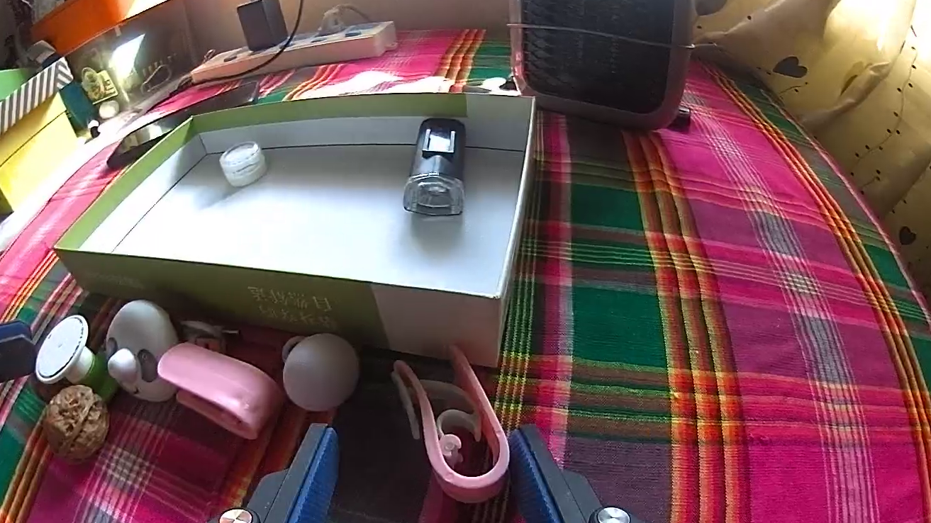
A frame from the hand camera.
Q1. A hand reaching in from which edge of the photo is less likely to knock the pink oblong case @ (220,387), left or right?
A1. right

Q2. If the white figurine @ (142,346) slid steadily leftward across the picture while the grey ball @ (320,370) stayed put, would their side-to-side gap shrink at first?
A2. no

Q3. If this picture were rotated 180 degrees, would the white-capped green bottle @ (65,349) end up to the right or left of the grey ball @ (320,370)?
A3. right

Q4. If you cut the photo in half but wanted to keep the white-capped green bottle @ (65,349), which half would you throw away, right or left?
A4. right

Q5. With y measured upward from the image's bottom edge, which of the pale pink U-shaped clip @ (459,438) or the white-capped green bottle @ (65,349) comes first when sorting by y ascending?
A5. the pale pink U-shaped clip

